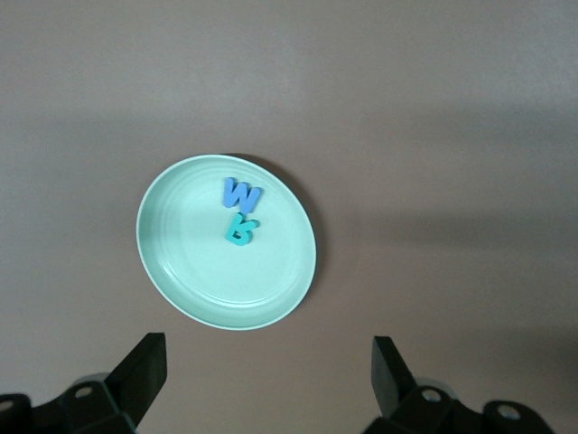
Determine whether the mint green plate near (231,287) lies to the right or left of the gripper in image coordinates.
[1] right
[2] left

2

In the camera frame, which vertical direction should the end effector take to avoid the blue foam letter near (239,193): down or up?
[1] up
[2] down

2

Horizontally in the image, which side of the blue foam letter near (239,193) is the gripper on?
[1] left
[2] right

2

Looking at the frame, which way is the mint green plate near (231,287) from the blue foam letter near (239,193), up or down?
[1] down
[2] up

1

